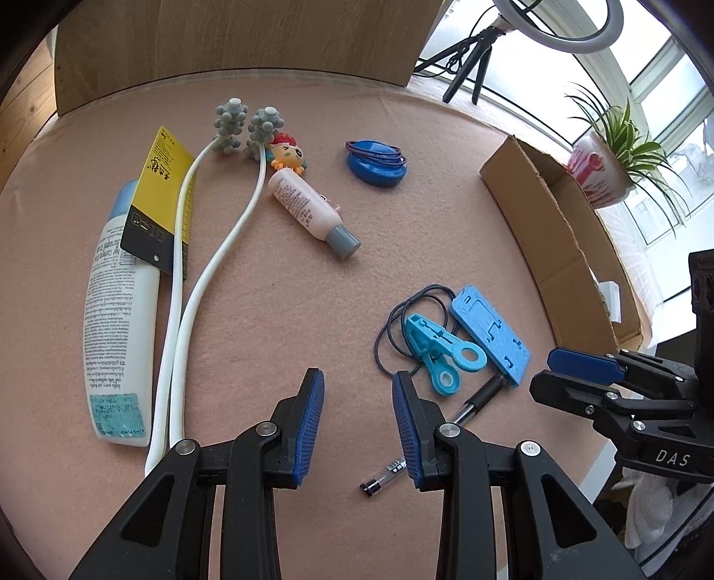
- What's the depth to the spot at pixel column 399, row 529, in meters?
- 0.115 m
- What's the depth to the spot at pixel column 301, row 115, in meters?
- 0.216 m
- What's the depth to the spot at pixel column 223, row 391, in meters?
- 0.118 m
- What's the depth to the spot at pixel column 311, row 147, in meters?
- 0.200 m
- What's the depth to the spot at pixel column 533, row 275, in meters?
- 0.229 m
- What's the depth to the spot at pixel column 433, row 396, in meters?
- 0.153 m
